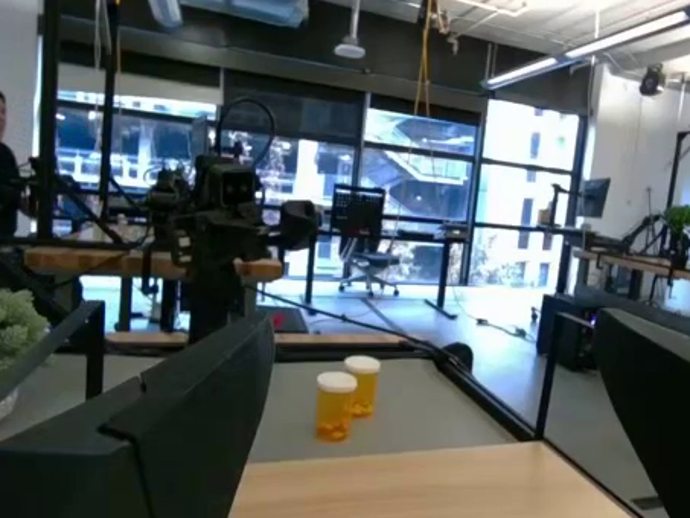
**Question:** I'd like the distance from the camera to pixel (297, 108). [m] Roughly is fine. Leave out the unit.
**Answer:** 4.2

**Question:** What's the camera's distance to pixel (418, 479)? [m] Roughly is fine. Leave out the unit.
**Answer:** 0.4

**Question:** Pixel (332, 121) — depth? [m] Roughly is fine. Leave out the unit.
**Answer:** 4.3

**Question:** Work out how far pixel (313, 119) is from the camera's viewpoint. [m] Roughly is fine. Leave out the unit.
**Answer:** 4.3

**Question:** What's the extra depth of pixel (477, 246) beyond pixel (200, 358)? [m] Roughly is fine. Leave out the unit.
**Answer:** 4.3

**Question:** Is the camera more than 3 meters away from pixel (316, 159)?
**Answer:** Yes.

